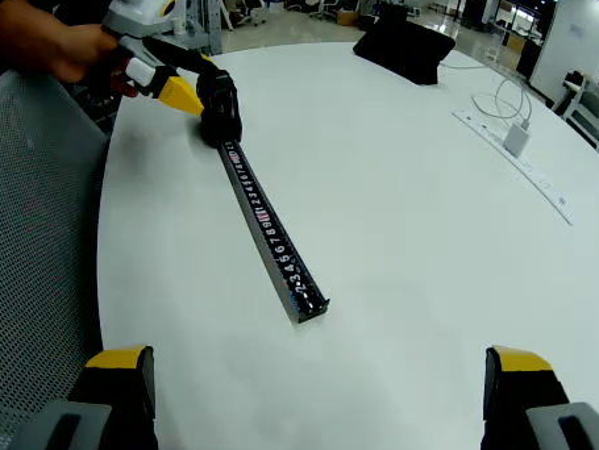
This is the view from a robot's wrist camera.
For this photo, is point x=270, y=301 or point x=245, y=446 closer to the camera?
Answer: Point x=245, y=446.
For this photo, is point x=124, y=317 or point x=257, y=99 closer to the camera?
Answer: Point x=124, y=317.
For this photo, is point x=75, y=162 or point x=273, y=403 closer to the camera?
Answer: Point x=273, y=403.
At what distance from the camera does point x=266, y=123 appear?
Answer: 15 inches.
Could you work out the distance between point x=270, y=301 and point x=245, y=446?
Answer: 5 inches.
Report the point-to-point distance between point x=124, y=317 and point x=273, y=403.
Answer: 5 inches.
Let me check the distance from point x=257, y=99 to point x=75, y=162.
Answer: 12 inches.
